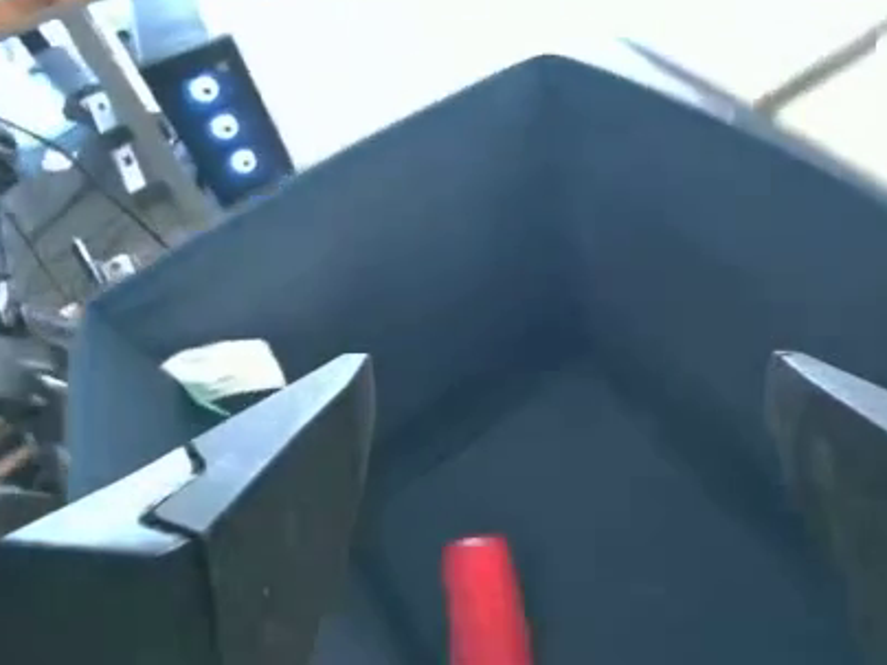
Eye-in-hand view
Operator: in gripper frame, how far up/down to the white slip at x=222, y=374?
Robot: down by 4.5 inches
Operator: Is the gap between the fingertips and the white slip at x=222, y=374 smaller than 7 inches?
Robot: no
